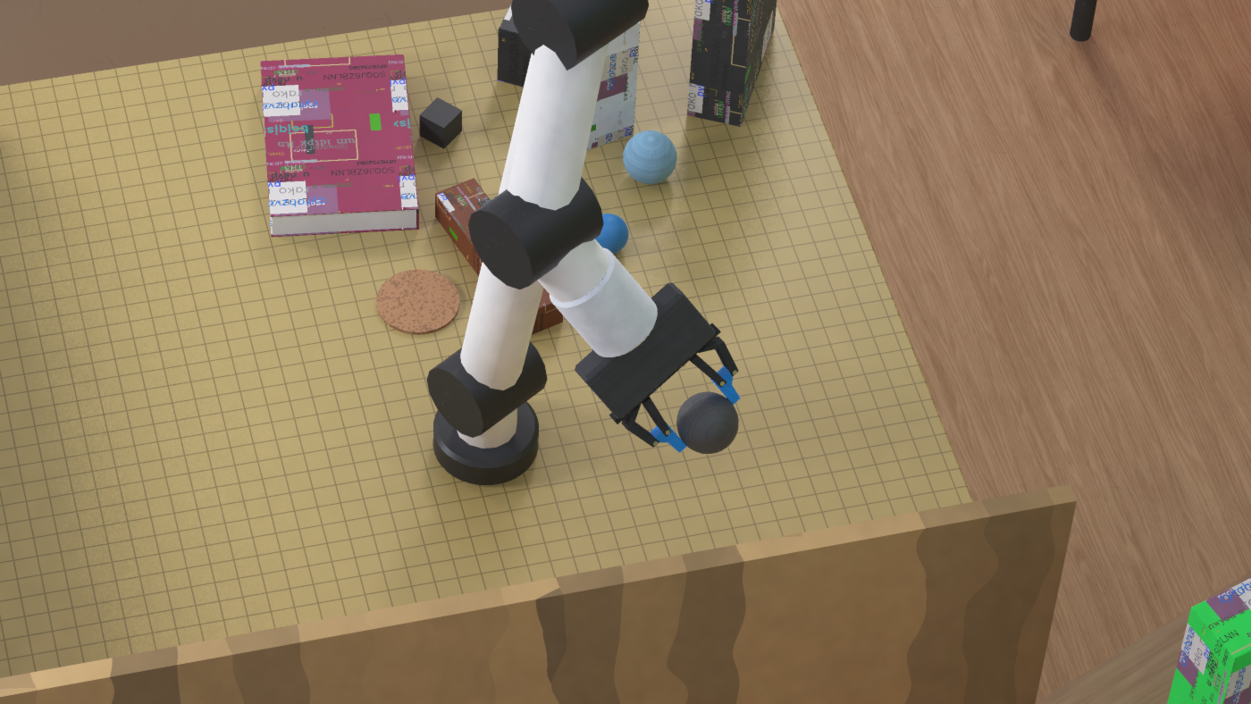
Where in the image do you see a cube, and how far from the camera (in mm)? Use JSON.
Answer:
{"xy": [440, 122], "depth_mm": 4197}

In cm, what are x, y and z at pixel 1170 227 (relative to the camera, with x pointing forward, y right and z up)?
(503.6, 69.2, 15.8)

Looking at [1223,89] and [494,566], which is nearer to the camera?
[494,566]

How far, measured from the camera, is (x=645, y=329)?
350.1 cm

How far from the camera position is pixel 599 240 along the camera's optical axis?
4.101 m

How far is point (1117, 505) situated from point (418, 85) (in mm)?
1047

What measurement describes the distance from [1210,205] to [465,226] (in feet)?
4.367

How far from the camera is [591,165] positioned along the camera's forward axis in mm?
4210

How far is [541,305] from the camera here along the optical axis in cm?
403.0

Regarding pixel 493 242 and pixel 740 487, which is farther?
pixel 740 487

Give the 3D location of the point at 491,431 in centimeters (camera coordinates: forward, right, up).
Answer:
(389.1, -13.1, -7.8)

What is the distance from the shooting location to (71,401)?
3.973 m

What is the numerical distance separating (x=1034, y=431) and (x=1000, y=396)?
6.7 centimetres

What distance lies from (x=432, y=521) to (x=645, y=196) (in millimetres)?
489

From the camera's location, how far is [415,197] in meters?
4.126

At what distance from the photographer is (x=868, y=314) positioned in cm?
409.0

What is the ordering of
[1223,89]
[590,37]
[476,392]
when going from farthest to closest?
[1223,89] → [476,392] → [590,37]

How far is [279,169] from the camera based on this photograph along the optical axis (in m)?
4.145
